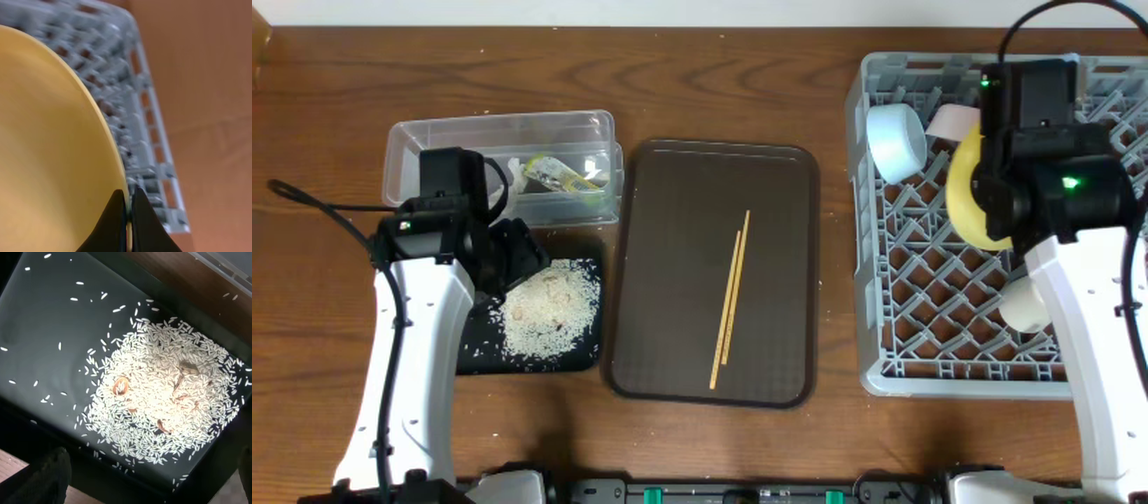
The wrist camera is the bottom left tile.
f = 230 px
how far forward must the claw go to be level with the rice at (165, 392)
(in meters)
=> Still 0.12 m.
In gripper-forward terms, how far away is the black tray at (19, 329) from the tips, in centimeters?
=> 13 cm from the fingertips.
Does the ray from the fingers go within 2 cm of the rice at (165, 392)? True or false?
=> False.
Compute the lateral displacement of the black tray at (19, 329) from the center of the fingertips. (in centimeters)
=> Looks like 12 cm left.
